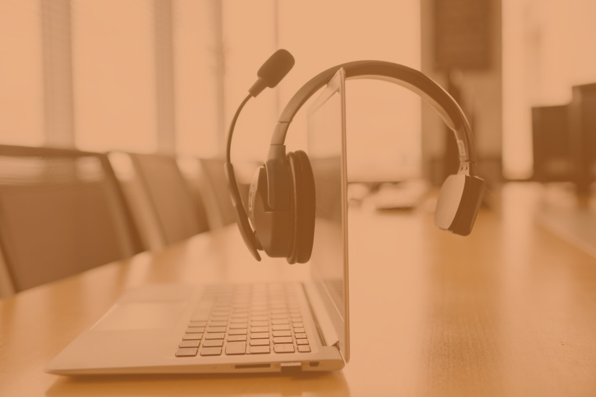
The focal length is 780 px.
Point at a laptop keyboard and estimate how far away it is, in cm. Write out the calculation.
Position in the image: (245, 322)
Endpoints: (187, 328), (301, 316)
Apparent size = √((301 − 187)² + (328 − 316)²) = 115 px
True size ≈ 8.7 cm
Distance = focal length × true size / apparent size = 780 × 8.7 / 115 = 59.0 cm
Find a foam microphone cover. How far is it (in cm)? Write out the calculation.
Position in the image: (273, 71)
Endpoints: (251, 95), (289, 52)
Apparent size = √((289 − 251)² + (95 − 52)²) = 57 px
True size ≈ 4.5 cm
Distance = focal length × true size / apparent size = 780 × 4.5 / 57 = 61.6 cm
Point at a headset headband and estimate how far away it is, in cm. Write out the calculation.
Position in the image: (398, 78)
Endpoints: (301, 88), (463, 113)
Apparent size = √((463 − 301)² + (113 − 88)²) = 164 px
True size ≈ 12.5 cm
Distance = focal length × true size / apparent size = 780 × 12.5 / 164 = 59.5 cm
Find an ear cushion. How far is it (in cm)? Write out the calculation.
Position in the image: (301, 206)
Endpoints: (299, 150), (302, 262)
Apparent size = √((302 − 299)² + (262 − 150)²) = 112 px
True size ≈ 8.2 cm
Distance = focal length × true size / apparent size = 780 × 8.2 / 112 = 57.1 cm
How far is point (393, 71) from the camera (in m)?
0.59
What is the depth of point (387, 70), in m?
0.59
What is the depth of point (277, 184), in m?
0.56
